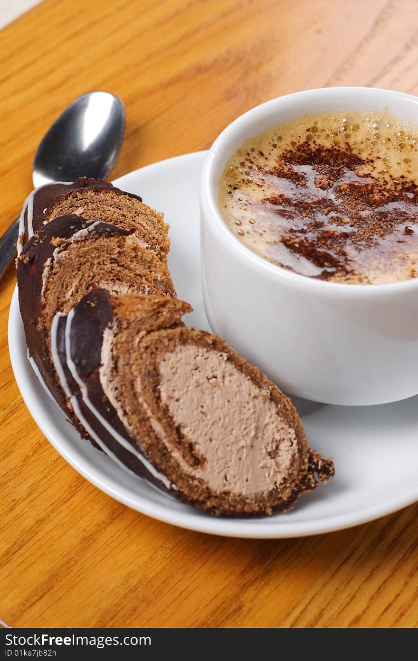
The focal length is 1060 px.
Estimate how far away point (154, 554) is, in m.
0.25
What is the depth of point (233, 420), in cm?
24.1
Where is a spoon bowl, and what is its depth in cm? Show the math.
Pixel: (81, 140)
Edges: (35, 187), (120, 100)
Size in pixels = √((120 - 35)² + (187 - 100)²) = 122 px
Actual size ≈ 4.0 cm
Depth = focal length · actual size / size in pixels = 1060 · 4.0 / 122 = 34.8 cm
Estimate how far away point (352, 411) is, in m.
0.27
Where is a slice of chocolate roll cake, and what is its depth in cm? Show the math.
Pixel: (182, 406)
Edges: (57, 315), (303, 492)
Size in pixels = √((303 - 57)² + (492 - 315)²) = 303 px
Actual size ≈ 6.9 cm
Depth = focal length · actual size / size in pixels = 1060 · 6.9 / 303 = 24.1 cm
